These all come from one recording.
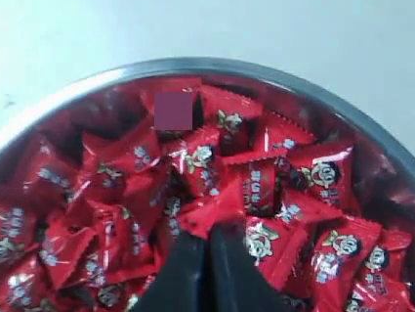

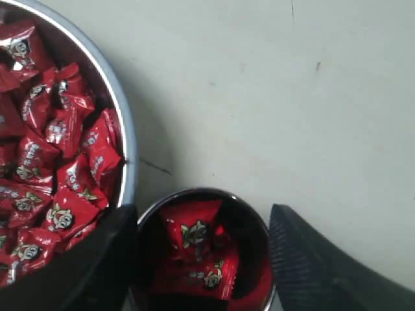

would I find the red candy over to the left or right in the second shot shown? left
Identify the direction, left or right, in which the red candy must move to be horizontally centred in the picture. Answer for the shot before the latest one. left
